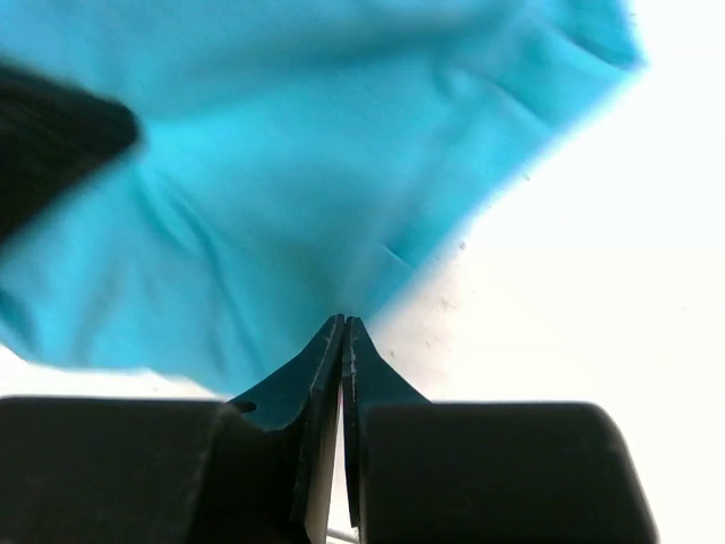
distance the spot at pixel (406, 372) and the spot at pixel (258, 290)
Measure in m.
Straight line: 0.076 metres.
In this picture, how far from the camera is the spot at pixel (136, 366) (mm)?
That's 224 millimetres.
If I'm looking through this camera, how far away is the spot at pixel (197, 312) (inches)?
The spot at pixel (197, 312) sits about 8.1 inches away.
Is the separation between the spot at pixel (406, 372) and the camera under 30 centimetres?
yes
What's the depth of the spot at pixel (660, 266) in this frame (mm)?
Somewhere near 167 millimetres.
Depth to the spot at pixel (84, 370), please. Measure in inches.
9.1 inches from the camera.
